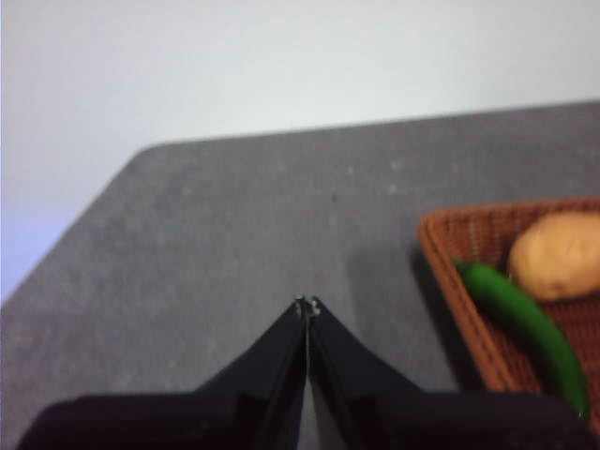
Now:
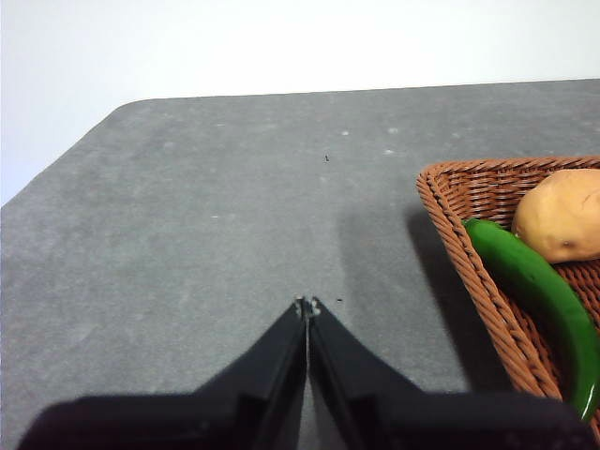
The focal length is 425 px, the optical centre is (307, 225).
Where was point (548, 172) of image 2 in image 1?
[537, 218]
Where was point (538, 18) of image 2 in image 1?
[529, 48]
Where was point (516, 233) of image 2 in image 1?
[509, 276]
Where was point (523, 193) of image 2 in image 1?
[515, 238]
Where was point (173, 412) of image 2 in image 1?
on the gripper
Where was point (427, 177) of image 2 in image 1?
[426, 225]
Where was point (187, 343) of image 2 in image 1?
hidden
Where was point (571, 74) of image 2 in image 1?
[565, 98]
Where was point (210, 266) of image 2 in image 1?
[233, 313]
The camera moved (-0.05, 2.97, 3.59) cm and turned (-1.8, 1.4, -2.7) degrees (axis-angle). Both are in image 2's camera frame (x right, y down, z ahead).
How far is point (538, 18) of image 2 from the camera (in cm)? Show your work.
In image 1: (529, 48)
Lens distortion: small
With the camera's turn undone = (529, 48) rotated by (1.8, -1.4, 2.7) degrees = (527, 45)
Parallax in y = 45 - 18 = 27 px
Pixels from centre = 45 - 225 = -180 px
Depth = (focal length * move down - pixels from centre * move ahead) / parallax = (425 * 2.97 - (-180) * 3.59) / 27 = (1262.25 - (-646.2)) / 27 = 1908.45 / 27 = 70.7 cm
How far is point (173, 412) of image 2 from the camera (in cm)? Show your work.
In image 1: it moves with the camera, so can't triangulate
Depth: about 5.4 cm
